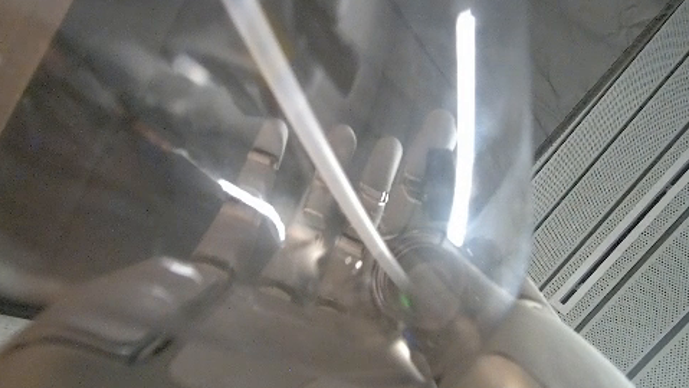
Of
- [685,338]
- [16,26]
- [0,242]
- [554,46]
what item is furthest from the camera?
[685,338]

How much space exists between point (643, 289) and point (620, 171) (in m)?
0.446

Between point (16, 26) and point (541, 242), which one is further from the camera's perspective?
point (541, 242)

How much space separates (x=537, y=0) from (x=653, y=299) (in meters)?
1.144

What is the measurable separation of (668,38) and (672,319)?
3.597 feet

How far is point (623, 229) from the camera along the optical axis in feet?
3.899

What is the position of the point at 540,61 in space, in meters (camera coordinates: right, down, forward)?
(0.435, -0.269, 0.712)

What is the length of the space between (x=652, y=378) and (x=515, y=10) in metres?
1.282

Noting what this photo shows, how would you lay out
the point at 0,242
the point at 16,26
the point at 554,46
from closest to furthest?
the point at 16,26 < the point at 0,242 < the point at 554,46

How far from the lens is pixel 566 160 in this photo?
1373 millimetres

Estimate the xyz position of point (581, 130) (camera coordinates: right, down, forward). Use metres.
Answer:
(1.054, -0.259, 1.379)

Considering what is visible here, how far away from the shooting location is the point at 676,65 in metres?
1.290

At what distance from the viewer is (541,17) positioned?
0.668 m

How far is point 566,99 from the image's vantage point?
778mm

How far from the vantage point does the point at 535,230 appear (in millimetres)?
1340

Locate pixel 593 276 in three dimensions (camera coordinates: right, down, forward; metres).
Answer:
(0.997, 0.305, 1.183)

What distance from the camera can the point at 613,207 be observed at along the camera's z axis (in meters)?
1.231

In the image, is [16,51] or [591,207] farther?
[591,207]

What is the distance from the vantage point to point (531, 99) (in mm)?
748

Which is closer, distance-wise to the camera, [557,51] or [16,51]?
[16,51]

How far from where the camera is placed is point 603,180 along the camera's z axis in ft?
4.194

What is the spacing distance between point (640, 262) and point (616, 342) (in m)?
0.302

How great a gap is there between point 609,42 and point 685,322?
101.1 cm
